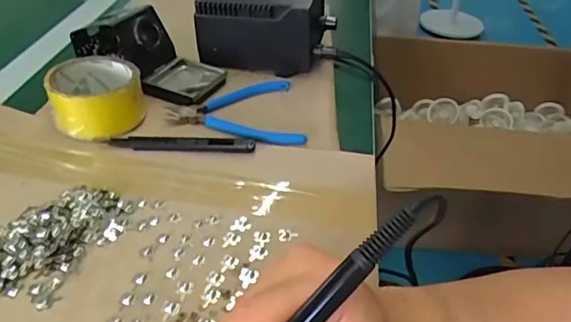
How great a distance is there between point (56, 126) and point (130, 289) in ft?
0.712

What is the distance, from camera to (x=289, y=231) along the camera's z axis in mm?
385

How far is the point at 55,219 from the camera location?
14.90 inches

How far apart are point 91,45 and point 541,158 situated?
3.181 ft

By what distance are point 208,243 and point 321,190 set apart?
0.374 feet

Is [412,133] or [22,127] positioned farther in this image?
[412,133]

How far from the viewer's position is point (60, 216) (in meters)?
0.381

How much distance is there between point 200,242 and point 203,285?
40mm

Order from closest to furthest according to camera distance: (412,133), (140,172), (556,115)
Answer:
1. (140,172)
2. (412,133)
3. (556,115)

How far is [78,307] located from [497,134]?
0.987 meters

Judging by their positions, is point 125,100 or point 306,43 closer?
point 125,100

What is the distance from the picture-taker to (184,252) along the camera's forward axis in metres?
0.363

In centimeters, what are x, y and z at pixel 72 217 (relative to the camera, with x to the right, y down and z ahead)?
(-16.9, 4.5, 38.1)

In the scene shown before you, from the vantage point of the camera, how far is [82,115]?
0.457 m

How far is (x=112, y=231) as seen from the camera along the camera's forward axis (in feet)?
1.234

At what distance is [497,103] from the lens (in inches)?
58.68

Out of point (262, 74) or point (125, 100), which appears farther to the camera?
point (262, 74)

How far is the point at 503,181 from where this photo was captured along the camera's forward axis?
108.8 cm

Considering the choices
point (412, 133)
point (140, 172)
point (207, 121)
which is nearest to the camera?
point (140, 172)

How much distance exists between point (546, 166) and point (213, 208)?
945mm

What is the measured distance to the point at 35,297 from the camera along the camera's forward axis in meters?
0.331

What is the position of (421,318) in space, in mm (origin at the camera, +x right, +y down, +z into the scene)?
(80, 92, 273)

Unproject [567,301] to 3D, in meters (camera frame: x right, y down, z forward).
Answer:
(0.192, 0.096, 0.313)
